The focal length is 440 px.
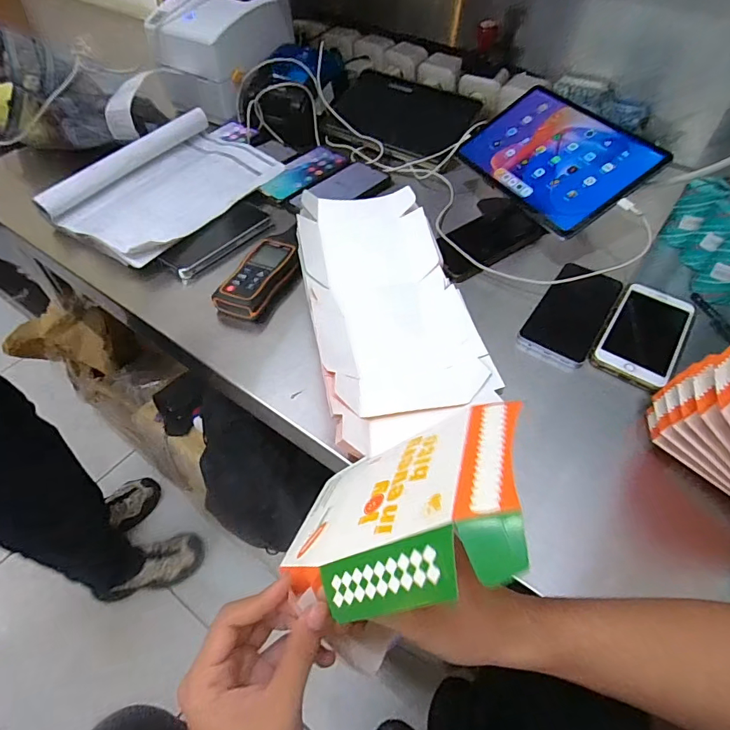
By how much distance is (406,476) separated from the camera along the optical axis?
298 millimetres

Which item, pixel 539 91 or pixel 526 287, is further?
pixel 539 91

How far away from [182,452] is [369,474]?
1.459 feet

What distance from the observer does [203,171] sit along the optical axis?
0.669 meters

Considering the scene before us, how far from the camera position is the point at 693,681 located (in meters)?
0.261

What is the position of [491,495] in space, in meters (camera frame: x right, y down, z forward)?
(0.068, 0.070, 0.236)

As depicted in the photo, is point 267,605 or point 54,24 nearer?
point 267,605

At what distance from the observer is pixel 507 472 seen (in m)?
0.246

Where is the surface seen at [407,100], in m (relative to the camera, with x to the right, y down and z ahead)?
(0.079, -0.488, 0.814)

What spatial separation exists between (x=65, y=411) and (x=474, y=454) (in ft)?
5.598

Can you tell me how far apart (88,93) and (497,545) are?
0.868 m

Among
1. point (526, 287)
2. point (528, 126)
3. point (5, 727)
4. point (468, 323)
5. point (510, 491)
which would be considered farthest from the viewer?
point (5, 727)

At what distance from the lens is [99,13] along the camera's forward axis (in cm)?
176.1

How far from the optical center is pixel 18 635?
984 millimetres

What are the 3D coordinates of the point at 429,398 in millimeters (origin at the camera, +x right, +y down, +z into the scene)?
(66, 34, 450)

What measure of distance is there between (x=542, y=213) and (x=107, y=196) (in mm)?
597

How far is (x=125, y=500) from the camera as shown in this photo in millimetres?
1162

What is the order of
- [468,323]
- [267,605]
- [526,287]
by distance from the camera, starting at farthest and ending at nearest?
[526,287], [468,323], [267,605]

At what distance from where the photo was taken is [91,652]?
97.4 centimetres

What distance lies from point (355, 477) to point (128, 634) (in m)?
0.983

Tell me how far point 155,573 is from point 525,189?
1.122 metres

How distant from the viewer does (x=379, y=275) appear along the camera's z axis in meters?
0.551

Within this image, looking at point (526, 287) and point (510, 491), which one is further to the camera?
point (526, 287)
